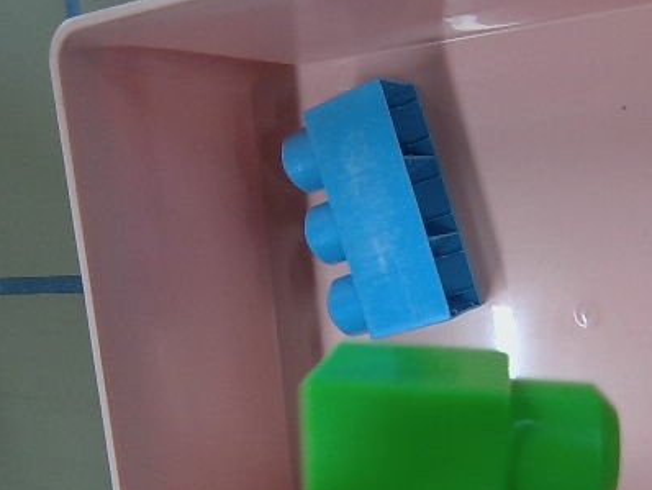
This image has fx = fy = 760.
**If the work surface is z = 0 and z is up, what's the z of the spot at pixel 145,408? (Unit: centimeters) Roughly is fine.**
9 centimeters

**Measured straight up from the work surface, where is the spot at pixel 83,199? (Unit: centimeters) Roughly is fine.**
10 centimeters

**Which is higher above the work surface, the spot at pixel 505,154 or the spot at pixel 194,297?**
The spot at pixel 194,297

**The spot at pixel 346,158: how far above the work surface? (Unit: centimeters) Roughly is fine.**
4 centimeters

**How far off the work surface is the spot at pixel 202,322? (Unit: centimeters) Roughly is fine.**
5 centimeters

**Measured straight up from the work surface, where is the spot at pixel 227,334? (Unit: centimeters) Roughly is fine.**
4 centimeters

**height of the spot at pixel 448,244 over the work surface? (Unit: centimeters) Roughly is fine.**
2 centimeters

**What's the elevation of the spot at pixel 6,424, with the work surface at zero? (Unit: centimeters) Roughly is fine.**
0 centimeters

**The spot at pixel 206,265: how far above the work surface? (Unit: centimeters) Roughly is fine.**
4 centimeters

